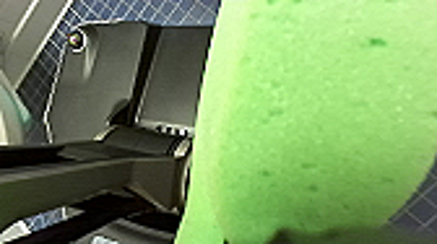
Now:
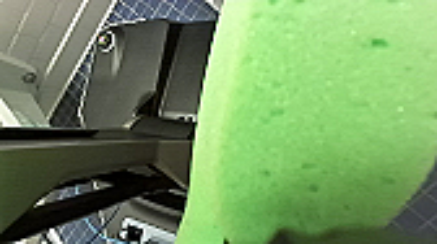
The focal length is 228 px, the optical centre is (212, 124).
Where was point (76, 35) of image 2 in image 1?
[43, 30]
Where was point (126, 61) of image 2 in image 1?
[99, 63]
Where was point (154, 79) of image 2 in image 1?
[131, 85]
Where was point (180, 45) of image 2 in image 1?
[159, 49]
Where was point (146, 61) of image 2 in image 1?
[122, 65]
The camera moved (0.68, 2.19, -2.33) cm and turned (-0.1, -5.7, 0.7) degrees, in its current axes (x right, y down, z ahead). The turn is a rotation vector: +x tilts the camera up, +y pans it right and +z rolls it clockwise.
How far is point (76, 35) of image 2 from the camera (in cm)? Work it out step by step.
In image 1: (43, 30)
Lens distortion: small
Corrected for the turn = (43, 30) rotated by (0.1, 5.7, -0.7) degrees = (75, 37)
Parallax in y = 37 − 35 = 2 px, too small to triangulate
Depth by eye ≈ 100.6 cm
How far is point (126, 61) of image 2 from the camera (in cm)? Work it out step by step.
In image 1: (99, 63)
Lens distortion: small
Corrected for the turn = (99, 63) rotated by (0.1, 5.7, -0.7) degrees = (125, 66)
Parallax in y = 66 − 61 = 5 px, too small to triangulate
Depth by eye ≈ 57.0 cm
